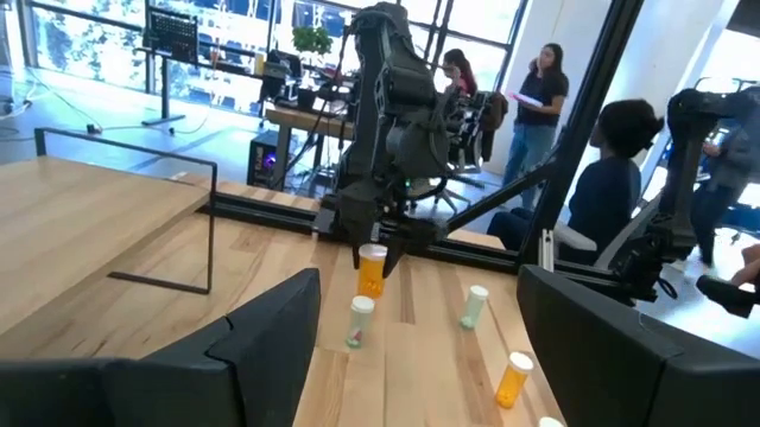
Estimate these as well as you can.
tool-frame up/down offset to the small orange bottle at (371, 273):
7.8 inches down
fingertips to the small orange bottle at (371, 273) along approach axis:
14.8 inches
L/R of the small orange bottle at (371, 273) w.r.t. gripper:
left
